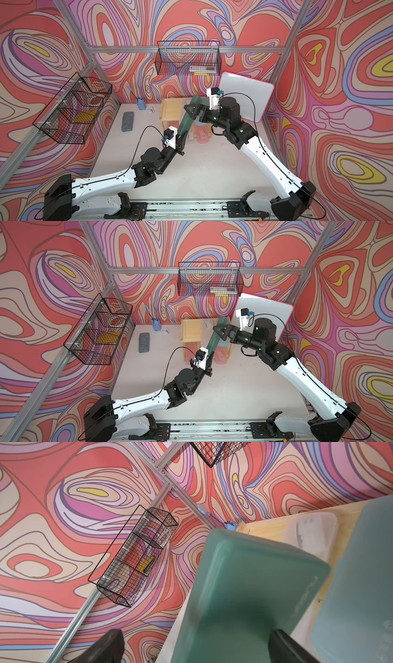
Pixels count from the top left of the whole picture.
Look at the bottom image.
- the teal case at pixel (376,581) lateral offset (millimetres): right by 198
- the teal case at pixel (376,581) depth from viewpoint (millimetres): 170
